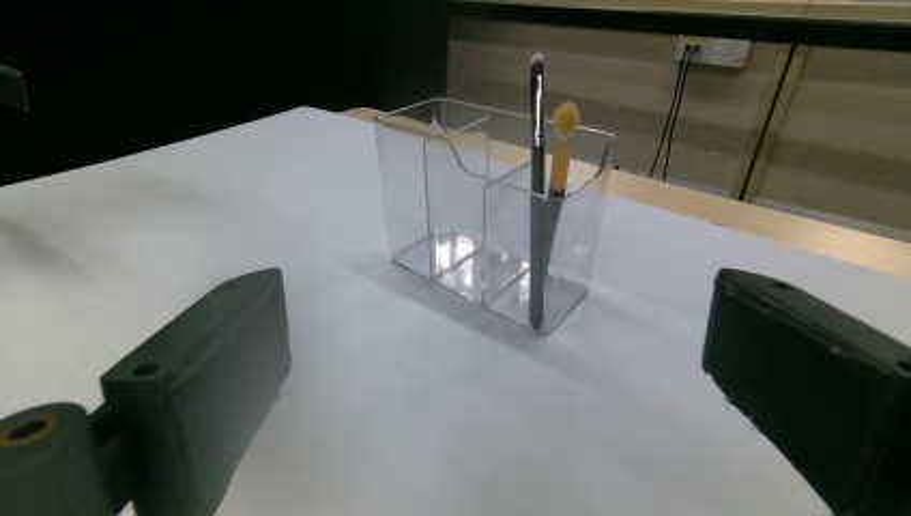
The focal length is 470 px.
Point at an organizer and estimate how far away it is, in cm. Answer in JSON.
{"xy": [463, 203], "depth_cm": 25.1}
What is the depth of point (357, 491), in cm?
18.6
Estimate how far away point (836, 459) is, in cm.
6.3
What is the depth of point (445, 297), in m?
0.291
